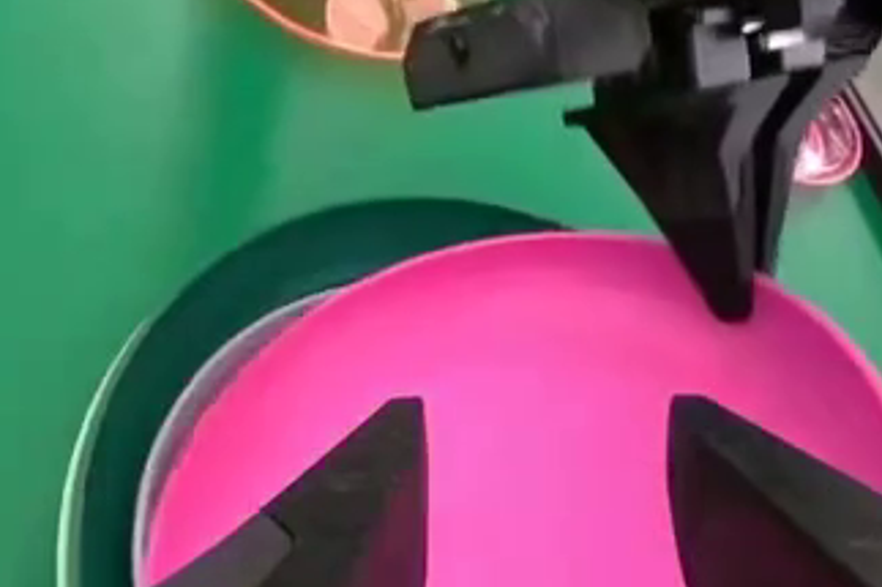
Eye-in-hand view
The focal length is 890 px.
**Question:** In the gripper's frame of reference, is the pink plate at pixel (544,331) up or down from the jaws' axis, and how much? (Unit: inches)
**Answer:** The TCP, moving up or down in the gripper's own frame to center on the pink plate at pixel (544,331), needs to go 1.9 inches down.

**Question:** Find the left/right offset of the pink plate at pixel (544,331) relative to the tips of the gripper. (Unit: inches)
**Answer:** For the pink plate at pixel (544,331): 0.6 inches to the right.

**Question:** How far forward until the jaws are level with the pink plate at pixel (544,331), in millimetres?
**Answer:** The pink plate at pixel (544,331): 160 millimetres.

